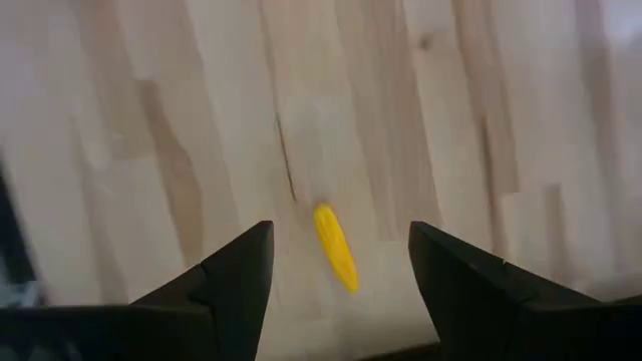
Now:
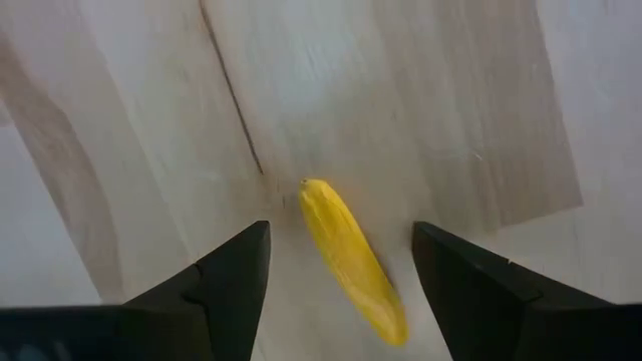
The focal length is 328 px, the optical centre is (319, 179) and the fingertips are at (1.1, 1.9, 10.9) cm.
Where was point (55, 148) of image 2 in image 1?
[178, 174]
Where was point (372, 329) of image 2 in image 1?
[342, 285]
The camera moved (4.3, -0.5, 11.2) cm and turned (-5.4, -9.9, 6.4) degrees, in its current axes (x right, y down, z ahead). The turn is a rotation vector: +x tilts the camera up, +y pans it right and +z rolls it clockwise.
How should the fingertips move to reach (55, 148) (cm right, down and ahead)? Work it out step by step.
In image 1: (178, 174)
Lens distortion: small
Corrected for the turn = (178, 174) rotated by (5.4, 9.9, -6.4) degrees = (239, 156)
Parallax in x = 239 - 55 = 184 px
Pixels from centre = 239 - 319 = -80 px
Depth = (focal length * move right - pixels from centre * move ahead) / parallax = (328 * 4.3 - (-80) * 11.2) / 184 = (1410.4 - (-896)) / 184 = 2306.4 / 184 = 12.5 cm
Right of the camera: about -10.2 cm
Down from the camera: about -1.2 cm
From the fingertips = (right, down, depth) - fingertips = (-10.2, -1.2, 12.5) - (1.1, 1.9, 10.9) = (-11.3, -3.1, 1.6) cm
Between the fingers? no
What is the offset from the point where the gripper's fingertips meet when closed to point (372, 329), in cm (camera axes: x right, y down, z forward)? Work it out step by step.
In image 1: (342, 285)
Lens distortion: small
Corrected for the turn = (342, 285) rotated by (5.4, 9.9, -6.4) degrees = (409, 248)
Parallax in y = 248 - 329 = -81 px
Pixels from centre = 248 - 179 = 69 px
Depth = (focal length * move down - pixels from centre * move ahead) / parallax = (328 * (-0.5) - 69 * 11.2) / (-81) = (-164 - 772.8) / (-81) = -936.8 / (-81) = 11.6 cm
Right of the camera = (x - centre x) * depth / focal length = (372 - 319) * 11.6 / 328 = 1.9 cm
Down from the camera = (y - centre y) * depth / focal length = (329 - 179) * 11.6 / 328 = 5.3 cm
From the fingertips = (right, down, depth) - fingertips = (1.9, 5.3, 11.6) - (1.1, 1.9, 10.9) = (0.8, 3.4, 0.7) cm
Between the fingers? no
